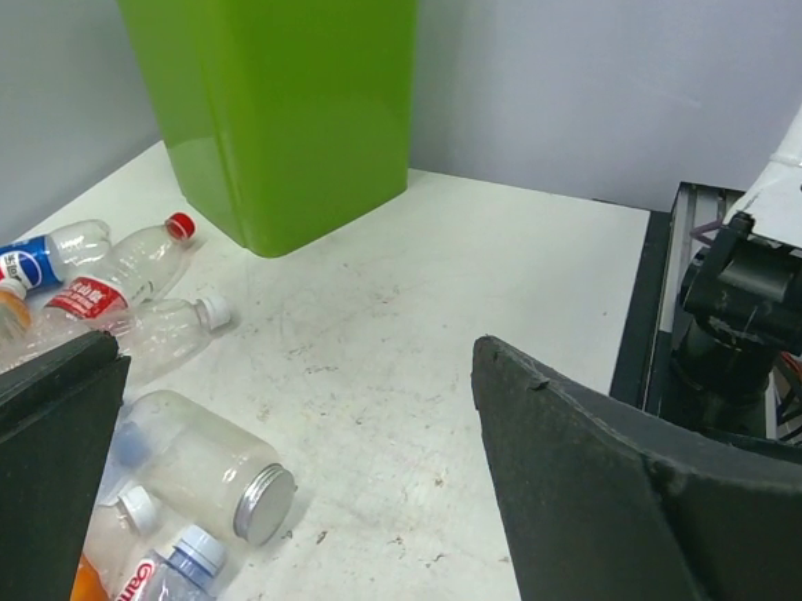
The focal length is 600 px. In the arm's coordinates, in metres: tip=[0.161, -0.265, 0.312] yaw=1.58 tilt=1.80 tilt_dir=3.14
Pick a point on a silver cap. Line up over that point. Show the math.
Silver cap: at (266, 503)
Where the gripper would land: below the image
Gap right in the image ≈ -0.048 m
Gap up in the image ≈ 0.112 m
Image right, in the arm's axes = (cos(yaw), sin(yaw)) = (cos(1.58), sin(1.58)) = (-0.009, 1.000)
Image up, in the arm's axes = (-sin(yaw), cos(yaw)) = (-1.000, -0.009)
Move = gap right * image right + gap up * image up = -0.048 * (-0.009, 1.000) + 0.112 * (-1.000, -0.009) = (-0.112, -0.049) m
Target = tip + move = (0.161, -0.265) + (-0.112, -0.049) = (0.049, -0.314) m
Length of the move = sqrt((-0.112)^2 + (-0.049)^2) = 0.122 m
Lined up before the move (within 0.02 m)? 0.122 >= 0.02, so no
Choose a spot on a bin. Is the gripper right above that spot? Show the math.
Bin: at (270, 21)
Where the gripper would land: below the image
Gap right in the image ≈ -0.041 m
Gap up in the image ≈ 0.435 m
Image right, in the arm's axes = (cos(yaw), sin(yaw)) = (cos(1.58), sin(1.58)) = (-0.009, 1.000)
Image up, in the arm's axes = (-sin(yaw), cos(yaw)) = (-1.000, -0.009)
Move = gap right * image right + gap up * image up = -0.041 * (-0.009, 1.000) + 0.435 * (-1.000, -0.009) = (-0.435, -0.045) m
Target = tip + move = (0.161, -0.265) + (-0.435, -0.045) = (-0.274, -0.310) m
Length of the move = sqrt((-0.435)^2 + (-0.045)^2) = 0.437 m
Lined up (within 0.02 m)? 0.437 >= 0.02, so no
